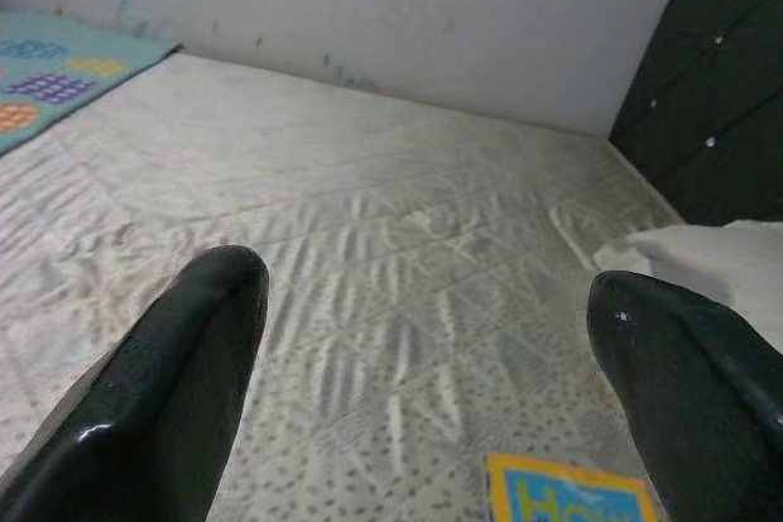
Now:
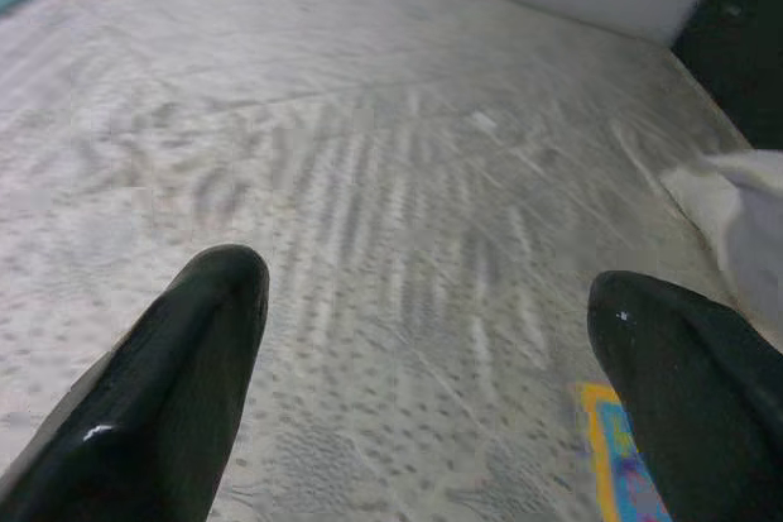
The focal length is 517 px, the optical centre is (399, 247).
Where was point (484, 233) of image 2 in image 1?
[410, 318]
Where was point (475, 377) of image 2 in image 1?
[386, 452]
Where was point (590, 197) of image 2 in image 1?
[520, 279]
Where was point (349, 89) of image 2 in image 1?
[296, 198]
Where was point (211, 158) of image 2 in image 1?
[158, 269]
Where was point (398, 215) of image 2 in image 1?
[328, 307]
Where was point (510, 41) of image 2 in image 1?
[455, 145]
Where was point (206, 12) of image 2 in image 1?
[173, 143]
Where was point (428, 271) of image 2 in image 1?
[351, 356]
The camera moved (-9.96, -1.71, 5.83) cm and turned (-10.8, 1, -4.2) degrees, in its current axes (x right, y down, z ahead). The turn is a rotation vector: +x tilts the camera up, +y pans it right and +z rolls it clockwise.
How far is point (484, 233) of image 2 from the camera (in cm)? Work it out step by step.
Match in image 1: (410, 318)
Lens distortion: small
Corrected for the turn = (410, 318) rotated by (10.8, -1, 4.2) degrees = (399, 220)
Disparity in x = 399 − 484 = -85 px
Pixels from centre = 399 − 399 = 0 px
Depth = (focal length × move right − pixels from centre × move ahead) / disparity = (517 × (-9.96) − 0 × 5.83) / (-85) = (-5149.32 − 0) / (-85) = -5149.32 / (-85) = 60.6 cm
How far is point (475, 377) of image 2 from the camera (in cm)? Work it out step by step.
Match in image 1: (386, 452)
Lens distortion: small
Corrected for the turn = (386, 452) rotated by (10.8, -1, 4.2) degrees = (367, 344)
Disparity in x = 367 − 475 = -108 px
Pixels from centre = 367 − 399 = -32 px
Depth = (focal length × move right − pixels from centre × move ahead) / disparity = (517 × (-9.96) − (-32) × 5.83) / (-108) = (-5149.32 − (-186.56)) / (-108) = -4962.76 / (-108) = 46.0 cm
